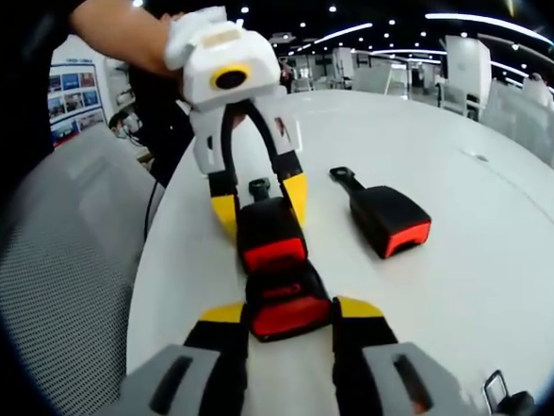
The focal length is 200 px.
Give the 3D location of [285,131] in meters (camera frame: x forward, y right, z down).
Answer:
(0.168, 0.007, -0.068)

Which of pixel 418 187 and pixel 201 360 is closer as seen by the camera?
pixel 201 360

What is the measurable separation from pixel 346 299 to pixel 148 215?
30.0cm

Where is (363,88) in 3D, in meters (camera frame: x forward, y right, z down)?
(1.296, 0.687, -0.980)

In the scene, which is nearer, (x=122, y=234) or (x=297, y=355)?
(x=297, y=355)

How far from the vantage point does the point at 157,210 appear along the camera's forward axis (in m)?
0.271

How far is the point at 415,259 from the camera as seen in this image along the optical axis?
131 mm

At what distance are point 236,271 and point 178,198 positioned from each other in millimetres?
190

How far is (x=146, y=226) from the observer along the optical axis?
0.252 metres

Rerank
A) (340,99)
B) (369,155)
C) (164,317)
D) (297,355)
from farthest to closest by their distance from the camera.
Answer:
(340,99) > (369,155) > (164,317) > (297,355)

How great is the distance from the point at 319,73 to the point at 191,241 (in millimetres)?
6741

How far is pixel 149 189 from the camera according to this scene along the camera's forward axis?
30.3cm

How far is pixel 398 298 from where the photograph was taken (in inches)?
4.34

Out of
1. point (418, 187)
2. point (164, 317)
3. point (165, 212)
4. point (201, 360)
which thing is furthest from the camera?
point (165, 212)

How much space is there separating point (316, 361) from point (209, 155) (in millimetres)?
178

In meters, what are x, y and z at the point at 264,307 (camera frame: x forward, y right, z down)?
(0.100, -0.007, 0.055)

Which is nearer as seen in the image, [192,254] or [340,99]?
[192,254]

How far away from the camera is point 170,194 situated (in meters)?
0.305

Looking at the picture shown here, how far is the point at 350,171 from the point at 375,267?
0.147 metres

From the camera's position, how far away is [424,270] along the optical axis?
0.121 m

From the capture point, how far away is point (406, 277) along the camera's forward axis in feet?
0.397

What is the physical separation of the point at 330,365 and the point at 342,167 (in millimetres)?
233

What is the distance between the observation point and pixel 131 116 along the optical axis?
0.778 meters
